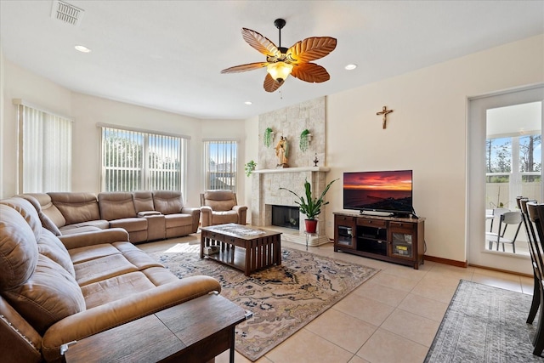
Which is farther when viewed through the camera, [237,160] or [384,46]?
[237,160]

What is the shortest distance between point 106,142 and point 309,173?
4.39 metres

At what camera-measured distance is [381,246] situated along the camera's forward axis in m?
3.82

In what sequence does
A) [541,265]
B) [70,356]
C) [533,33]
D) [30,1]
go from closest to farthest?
[70,356]
[541,265]
[30,1]
[533,33]

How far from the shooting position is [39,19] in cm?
259

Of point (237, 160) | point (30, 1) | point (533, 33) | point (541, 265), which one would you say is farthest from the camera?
point (237, 160)

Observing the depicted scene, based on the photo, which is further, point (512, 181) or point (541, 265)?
point (512, 181)

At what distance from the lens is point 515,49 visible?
3.02 metres

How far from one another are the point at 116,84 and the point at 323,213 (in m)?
4.58

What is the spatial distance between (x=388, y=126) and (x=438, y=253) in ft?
6.98

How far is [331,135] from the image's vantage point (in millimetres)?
4852

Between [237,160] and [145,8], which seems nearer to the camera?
[145,8]

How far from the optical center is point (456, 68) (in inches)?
134

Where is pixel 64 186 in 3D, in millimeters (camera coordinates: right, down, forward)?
(-3932, 96, 4539)

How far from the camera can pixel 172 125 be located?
6145mm

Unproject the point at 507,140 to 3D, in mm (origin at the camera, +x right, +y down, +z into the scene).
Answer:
(3172, -549, 3227)

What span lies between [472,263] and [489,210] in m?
0.80

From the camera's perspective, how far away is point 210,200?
5.97 meters

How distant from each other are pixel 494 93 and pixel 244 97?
13.1 ft

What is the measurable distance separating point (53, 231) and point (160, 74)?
2.71 metres

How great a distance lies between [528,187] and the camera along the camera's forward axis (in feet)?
10.1

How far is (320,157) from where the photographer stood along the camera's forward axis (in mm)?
4965

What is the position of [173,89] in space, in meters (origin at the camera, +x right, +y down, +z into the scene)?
(-1.86, -1.74, 4.54)
